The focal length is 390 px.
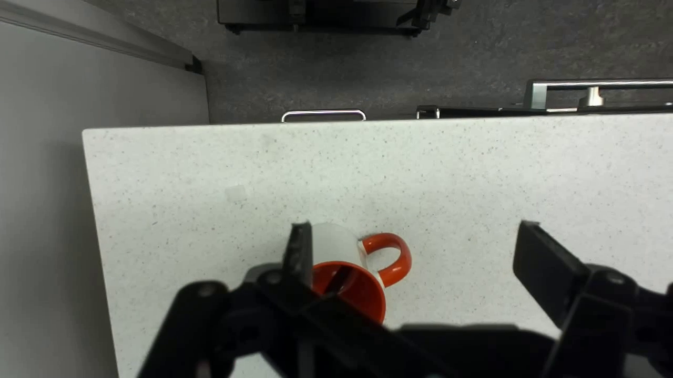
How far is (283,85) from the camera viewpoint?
3.961 feet

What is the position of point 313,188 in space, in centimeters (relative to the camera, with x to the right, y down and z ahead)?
(-2.4, -0.2, 37.9)

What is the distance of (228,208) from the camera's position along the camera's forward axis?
37.5 cm

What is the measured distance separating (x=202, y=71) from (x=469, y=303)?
1052mm

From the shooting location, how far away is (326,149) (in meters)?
0.373

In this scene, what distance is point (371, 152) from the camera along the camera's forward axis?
0.378 metres

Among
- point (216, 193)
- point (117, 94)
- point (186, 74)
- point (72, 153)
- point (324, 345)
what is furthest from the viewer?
point (186, 74)

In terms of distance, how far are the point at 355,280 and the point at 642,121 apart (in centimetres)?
34.0

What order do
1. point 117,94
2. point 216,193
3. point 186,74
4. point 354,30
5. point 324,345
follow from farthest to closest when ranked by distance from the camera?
point 354,30
point 186,74
point 117,94
point 216,193
point 324,345

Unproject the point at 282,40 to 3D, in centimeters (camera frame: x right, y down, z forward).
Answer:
(-17.0, -46.2, 118.1)

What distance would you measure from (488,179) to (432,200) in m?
0.062

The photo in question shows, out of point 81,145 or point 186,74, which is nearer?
point 81,145

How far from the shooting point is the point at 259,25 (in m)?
1.125

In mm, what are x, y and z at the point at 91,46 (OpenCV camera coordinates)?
(-346, -203, 542)

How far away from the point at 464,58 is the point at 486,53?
0.074m

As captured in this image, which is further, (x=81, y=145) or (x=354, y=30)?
(x=354, y=30)

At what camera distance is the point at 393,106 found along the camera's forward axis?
1.252 m

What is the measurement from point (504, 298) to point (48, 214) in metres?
0.513

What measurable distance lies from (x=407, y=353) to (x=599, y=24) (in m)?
1.557

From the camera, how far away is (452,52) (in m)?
1.232

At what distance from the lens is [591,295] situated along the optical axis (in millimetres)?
101

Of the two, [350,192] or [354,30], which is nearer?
[350,192]

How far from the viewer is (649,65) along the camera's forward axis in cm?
130.4
